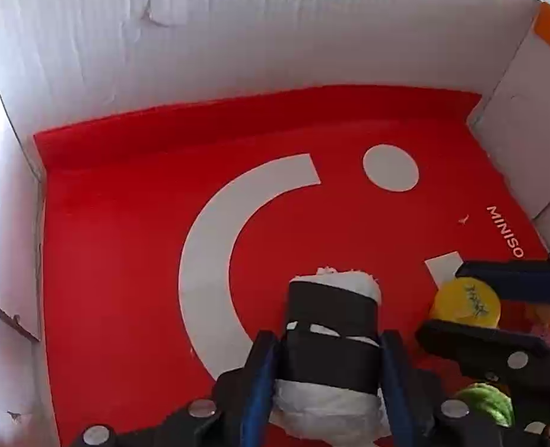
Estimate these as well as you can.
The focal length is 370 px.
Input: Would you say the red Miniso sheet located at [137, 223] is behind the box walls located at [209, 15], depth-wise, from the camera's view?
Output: yes
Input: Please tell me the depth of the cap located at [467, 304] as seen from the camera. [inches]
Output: 5.2 inches
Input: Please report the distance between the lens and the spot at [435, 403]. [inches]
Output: 2.9 inches
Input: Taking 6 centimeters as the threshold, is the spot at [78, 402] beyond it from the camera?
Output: yes
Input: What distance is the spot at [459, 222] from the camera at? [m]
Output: 0.172 meters
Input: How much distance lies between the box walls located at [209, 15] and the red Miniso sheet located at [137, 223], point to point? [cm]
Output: 9.2 centimeters
